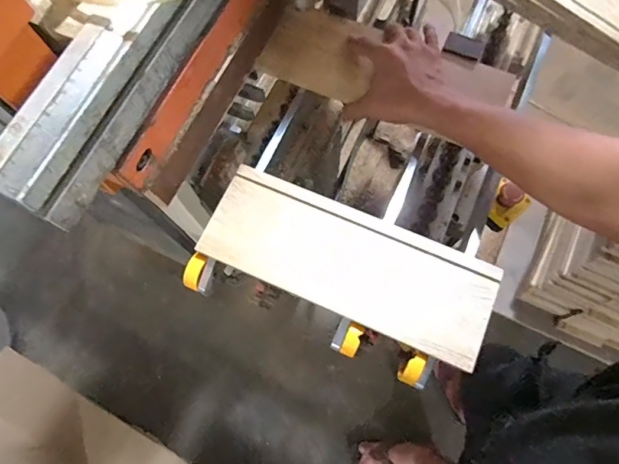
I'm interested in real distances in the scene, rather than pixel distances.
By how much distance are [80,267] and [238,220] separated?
1285 millimetres

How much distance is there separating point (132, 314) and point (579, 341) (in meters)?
1.391

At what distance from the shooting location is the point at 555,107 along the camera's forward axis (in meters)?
1.634

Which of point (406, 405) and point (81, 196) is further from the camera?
point (406, 405)

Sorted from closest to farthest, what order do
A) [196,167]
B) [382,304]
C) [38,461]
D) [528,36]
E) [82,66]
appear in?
[82,66]
[382,304]
[196,167]
[528,36]
[38,461]

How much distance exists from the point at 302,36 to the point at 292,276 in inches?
12.49

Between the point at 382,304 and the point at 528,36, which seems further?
the point at 528,36

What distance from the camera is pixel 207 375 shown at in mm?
1391

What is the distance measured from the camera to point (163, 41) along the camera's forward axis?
34.6cm

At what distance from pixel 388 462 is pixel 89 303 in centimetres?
115.5

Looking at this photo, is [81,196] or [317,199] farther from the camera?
[317,199]

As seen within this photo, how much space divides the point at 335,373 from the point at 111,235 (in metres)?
0.928

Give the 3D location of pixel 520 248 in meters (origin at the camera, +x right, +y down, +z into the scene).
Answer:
(0.551, 0.043, 1.088)

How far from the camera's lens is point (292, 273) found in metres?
0.456

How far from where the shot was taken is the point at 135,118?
1.151 feet

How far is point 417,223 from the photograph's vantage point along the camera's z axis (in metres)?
0.459

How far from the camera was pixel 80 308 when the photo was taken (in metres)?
1.511

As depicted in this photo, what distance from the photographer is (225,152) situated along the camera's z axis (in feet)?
2.815

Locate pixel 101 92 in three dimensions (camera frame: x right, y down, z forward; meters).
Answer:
(-0.153, -0.103, 0.305)

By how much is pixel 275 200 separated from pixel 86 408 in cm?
106.0

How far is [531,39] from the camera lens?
69.9 centimetres

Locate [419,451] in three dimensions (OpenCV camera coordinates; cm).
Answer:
(32.1, 64.4, 121.7)

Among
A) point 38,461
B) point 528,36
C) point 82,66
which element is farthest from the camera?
point 38,461
